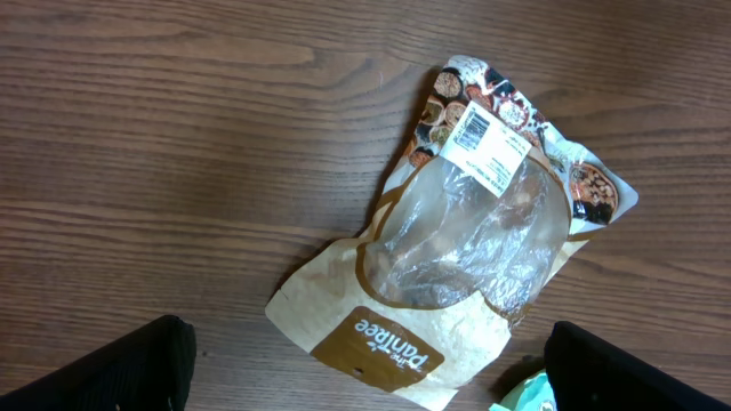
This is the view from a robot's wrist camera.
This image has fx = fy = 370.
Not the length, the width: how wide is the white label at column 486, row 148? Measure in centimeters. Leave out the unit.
4.4
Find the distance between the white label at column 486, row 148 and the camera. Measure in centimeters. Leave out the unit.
21.6
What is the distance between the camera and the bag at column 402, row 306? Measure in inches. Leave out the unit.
8.7
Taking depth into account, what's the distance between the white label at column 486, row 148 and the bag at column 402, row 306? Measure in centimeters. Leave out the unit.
10.5
